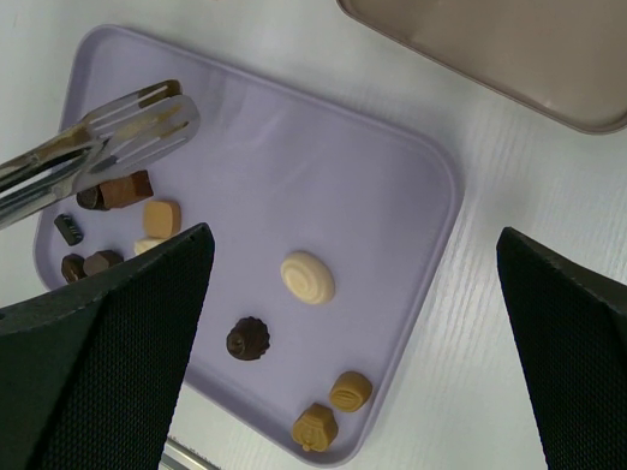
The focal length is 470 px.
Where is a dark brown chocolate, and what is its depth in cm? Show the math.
Position in the image: (246, 340)
Edge pixels: (248, 317), (248, 360)
Apparent size = 360 - 317 = 43 px
Actual size ≈ 2.7 cm
Distance from the camera = focal length × actual size / apparent size = 470 × 2.7 / 43 = 29.5 cm
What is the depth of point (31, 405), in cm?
6.9
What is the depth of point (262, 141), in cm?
31.4
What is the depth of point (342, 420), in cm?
30.1
